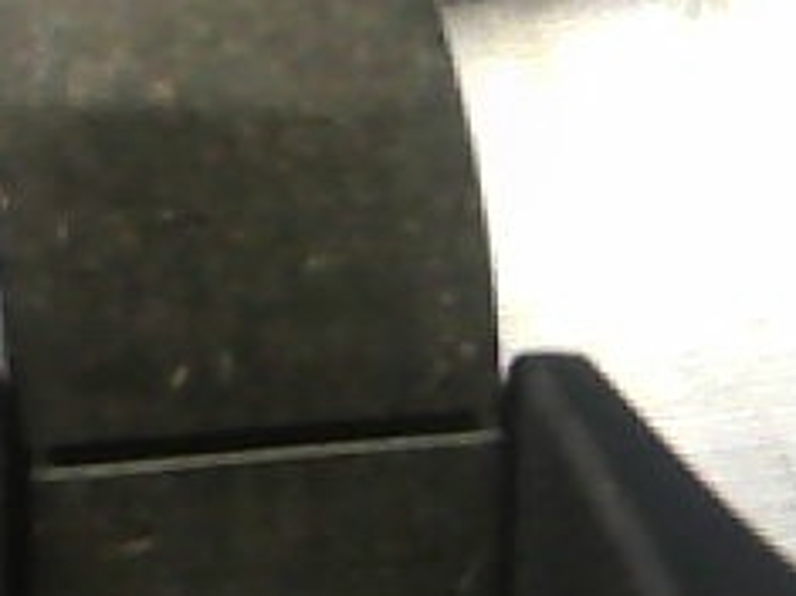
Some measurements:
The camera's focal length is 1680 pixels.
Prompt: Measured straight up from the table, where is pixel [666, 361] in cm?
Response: around 0.0 cm

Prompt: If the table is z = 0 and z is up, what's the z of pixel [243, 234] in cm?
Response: around 19.1 cm

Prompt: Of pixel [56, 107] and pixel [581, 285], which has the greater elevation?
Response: pixel [56, 107]

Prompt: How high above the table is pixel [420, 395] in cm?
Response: around 18.6 cm

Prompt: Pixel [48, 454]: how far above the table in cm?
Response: around 18.6 cm

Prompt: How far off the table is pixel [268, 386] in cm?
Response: around 18.7 cm

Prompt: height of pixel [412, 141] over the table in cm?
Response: around 19.2 cm

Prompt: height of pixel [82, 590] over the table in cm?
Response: around 18.2 cm

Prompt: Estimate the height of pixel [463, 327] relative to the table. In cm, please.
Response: around 18.8 cm

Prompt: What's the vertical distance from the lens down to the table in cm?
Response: around 29.9 cm

